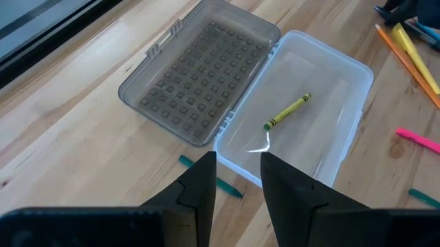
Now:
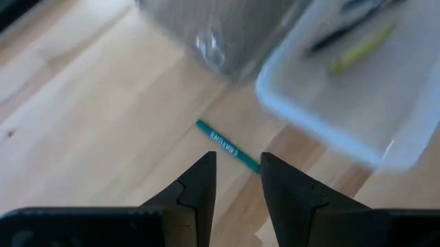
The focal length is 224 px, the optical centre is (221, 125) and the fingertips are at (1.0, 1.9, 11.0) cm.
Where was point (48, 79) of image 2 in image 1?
[42, 131]
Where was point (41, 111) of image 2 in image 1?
[36, 159]
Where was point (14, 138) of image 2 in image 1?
[9, 186]
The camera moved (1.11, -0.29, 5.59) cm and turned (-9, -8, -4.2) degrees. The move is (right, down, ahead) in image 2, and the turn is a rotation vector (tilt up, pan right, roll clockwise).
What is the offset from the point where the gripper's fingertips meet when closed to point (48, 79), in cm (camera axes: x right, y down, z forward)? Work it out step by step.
In image 1: (42, 131)
Lens distortion: small
Corrected for the turn = (42, 131) rotated by (9, 8, 4.2) degrees = (88, 86)
Shift in x = 88 - 48 = 40 px
Pixels from centre = 88 - 221 = -133 px
Depth = (focal length * move right - pixels from centre * move ahead) / shift = (224 * 1.11 - (-133) * 5.59) / 40 = (248.64 - (-743.47)) / 40 = 992.11 / 40 = 24.8 cm
Right of the camera: about -19.5 cm
Down from the camera: about -5.2 cm
Offset = (right, down, depth) - fingertips = (-19.5, -5.2, 24.8) - (1.0, 1.9, 11.0) = (-20.5, -7.1, 13.8) cm
If I closed now, would that point be between the fingertips? no
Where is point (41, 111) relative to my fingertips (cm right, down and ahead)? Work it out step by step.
In image 1: (36, 159)
Lens distortion: small
Corrected for the turn = (36, 159) rotated by (9, 8, 4.2) degrees = (84, 111)
Shift in x = 84 - 41 = 43 px
Pixels from centre = 84 - 221 = -137 px
Depth = (focal length * move right - pixels from centre * move ahead) / shift = (224 * 1.11 - (-137) * 5.59) / 43 = (248.64 - (-765.83)) / 43 = 1014.47 / 43 = 23.6 cm
Right of the camera: about -19.3 cm
Down from the camera: about -1.5 cm
Offset = (right, down, depth) - fingertips = (-19.3, -1.5, 23.6) - (1.0, 1.9, 11.0) = (-20.3, -3.4, 12.6) cm
If I closed now, would that point be between the fingertips? no
